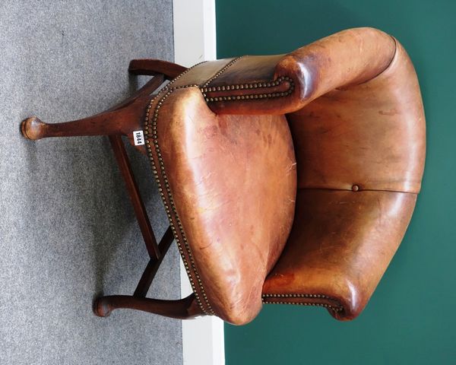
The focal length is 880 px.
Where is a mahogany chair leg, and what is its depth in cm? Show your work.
Position in the image: (98, 122)
Endpoints: (25, 137), (163, 80)
Apparent span = √((163 - 25)² + (137 - 80)²) = 149 px
Physical span ≈ 35.3 cm
Distance = focal length · physical span / apparent span = 880 · 35.3 / 149 = 208.5 cm
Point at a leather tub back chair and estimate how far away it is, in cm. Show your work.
Position in the image: (274, 174)
Endpoints: (134, 207), (423, 131)
Apparent span = √((423 - 134)² + (207 - 131)²) = 299 px
Physical span ≈ 71.4 cm
Distance = focal length · physical span / apparent span = 880 · 71.4 / 299 = 210.1 cm
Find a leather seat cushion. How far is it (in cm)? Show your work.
Position in the image: (229, 196)
Endpoints: (197, 89), (249, 319)
Apparent span = √((249 - 197)² + (319 - 89)²) = 236 px
Physical span ≈ 53.5 cm
Distance = focal length · physical span / apparent span = 880 · 53.5 / 236 = 199.5 cm
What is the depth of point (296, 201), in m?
2.37
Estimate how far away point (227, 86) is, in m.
1.93
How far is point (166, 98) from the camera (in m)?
1.94
